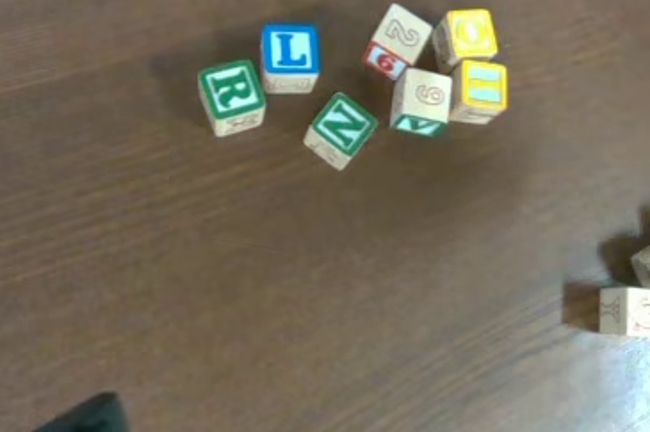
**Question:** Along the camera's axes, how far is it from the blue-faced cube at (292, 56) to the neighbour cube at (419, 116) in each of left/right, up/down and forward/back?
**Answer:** right by 7.3 cm, down by 3.2 cm, forward by 1.7 cm

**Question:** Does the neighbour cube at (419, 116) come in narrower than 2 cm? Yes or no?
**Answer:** no

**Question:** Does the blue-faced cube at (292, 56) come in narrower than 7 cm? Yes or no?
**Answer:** yes

